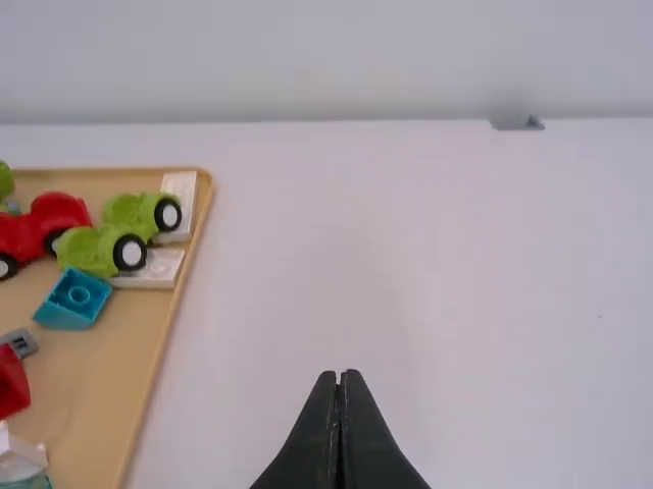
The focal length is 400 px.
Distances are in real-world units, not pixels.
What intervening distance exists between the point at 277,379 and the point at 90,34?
46.8 centimetres

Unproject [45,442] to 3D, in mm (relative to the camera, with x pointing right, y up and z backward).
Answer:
(-161, -108, -220)

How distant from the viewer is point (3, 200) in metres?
0.375

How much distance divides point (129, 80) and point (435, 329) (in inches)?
18.84

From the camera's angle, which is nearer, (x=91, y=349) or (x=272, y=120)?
(x=91, y=349)

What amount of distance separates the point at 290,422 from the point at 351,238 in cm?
16.5

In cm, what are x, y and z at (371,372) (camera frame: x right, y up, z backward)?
(2.4, -8.0, -25.7)

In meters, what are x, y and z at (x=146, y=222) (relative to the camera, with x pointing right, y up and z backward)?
(-0.149, 0.020, -0.314)

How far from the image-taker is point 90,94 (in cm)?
50.6

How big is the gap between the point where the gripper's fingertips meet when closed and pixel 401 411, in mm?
162

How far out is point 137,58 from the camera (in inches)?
18.95

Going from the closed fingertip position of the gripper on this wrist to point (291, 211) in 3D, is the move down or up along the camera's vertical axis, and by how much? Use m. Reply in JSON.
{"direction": "up", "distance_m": 0.069}

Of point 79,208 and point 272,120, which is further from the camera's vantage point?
point 272,120

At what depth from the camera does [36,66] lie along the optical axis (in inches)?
19.02

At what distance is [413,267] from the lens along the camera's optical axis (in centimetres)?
32.5

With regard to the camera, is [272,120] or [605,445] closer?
[605,445]

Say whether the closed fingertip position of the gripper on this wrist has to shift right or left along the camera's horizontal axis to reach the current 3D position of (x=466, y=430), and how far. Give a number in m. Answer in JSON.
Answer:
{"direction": "right", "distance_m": 0.076}

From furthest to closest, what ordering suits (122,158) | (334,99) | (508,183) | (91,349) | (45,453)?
(334,99)
(122,158)
(508,183)
(91,349)
(45,453)

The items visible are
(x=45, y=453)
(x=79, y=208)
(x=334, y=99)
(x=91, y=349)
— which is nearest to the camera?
(x=45, y=453)

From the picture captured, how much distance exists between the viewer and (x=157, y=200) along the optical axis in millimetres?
319

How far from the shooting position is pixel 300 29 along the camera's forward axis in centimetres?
46.7

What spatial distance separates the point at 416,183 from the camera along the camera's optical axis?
41.0 centimetres

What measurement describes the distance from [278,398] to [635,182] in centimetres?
42.0

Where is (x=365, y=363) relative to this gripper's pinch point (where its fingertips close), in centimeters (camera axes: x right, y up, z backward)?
(1.9, -4.1, -16.6)

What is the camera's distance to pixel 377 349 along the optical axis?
0.881 ft

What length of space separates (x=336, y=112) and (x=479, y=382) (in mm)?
401

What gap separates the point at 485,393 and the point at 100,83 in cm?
55.3
